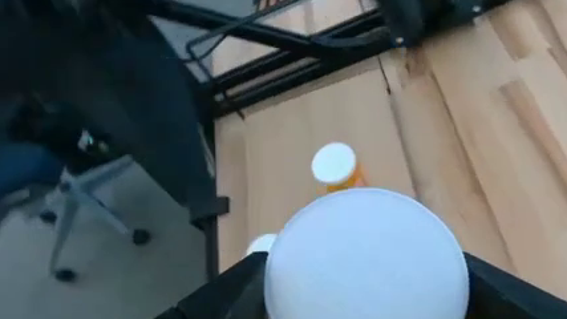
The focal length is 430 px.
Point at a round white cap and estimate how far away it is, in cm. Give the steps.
Pixel: (367, 273)
Edges: (266, 287), (468, 287)
Span in pixels = 468 − 266 = 202 px
Actual span ≈ 4.3 cm
Distance = focal length × actual span ÷ span in pixels = 430 × 4.3 ÷ 202 = 9.2 cm
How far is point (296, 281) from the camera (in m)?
0.094
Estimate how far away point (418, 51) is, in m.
0.602
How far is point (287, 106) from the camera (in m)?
0.622
